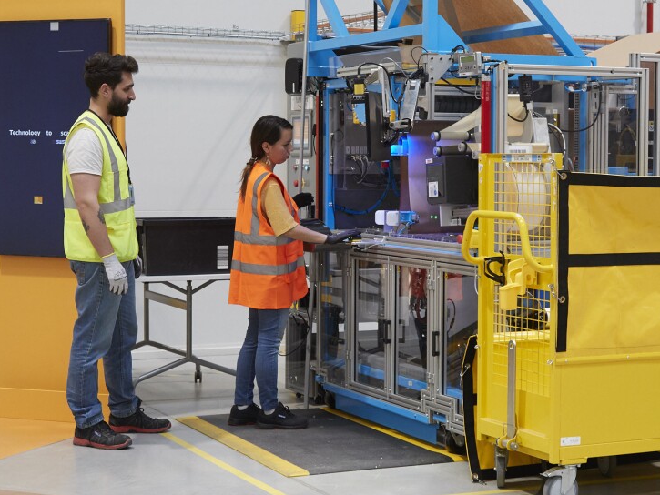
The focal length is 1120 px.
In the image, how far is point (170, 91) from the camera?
8397 millimetres

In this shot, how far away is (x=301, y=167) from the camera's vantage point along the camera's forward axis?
670 centimetres

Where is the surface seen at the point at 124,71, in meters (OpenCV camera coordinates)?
(-1.01, -0.86, 5.48)

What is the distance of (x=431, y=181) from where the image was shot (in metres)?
5.43

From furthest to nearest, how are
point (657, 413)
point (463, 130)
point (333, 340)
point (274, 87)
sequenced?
point (274, 87), point (333, 340), point (463, 130), point (657, 413)

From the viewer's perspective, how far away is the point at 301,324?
6617 mm

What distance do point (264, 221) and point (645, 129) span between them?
1951 mm

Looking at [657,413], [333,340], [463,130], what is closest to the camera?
[657,413]

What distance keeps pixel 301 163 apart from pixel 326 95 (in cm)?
43

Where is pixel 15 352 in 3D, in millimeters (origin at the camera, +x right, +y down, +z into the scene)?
(-1723, 576, 6170)

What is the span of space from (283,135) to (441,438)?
68.4 inches

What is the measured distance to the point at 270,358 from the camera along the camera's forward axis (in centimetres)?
582

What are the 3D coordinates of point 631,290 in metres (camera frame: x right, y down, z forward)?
(1.21, 0.17, 4.47)

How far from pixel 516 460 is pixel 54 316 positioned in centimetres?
268

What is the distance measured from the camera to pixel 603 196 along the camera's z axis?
438 cm

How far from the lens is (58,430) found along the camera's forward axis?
19.4 ft

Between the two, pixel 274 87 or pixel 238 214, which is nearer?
pixel 238 214

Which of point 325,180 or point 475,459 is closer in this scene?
point 475,459

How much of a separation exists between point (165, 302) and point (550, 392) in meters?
3.49

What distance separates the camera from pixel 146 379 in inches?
279

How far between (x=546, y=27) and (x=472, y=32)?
0.61 metres

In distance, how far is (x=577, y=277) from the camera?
4.37m
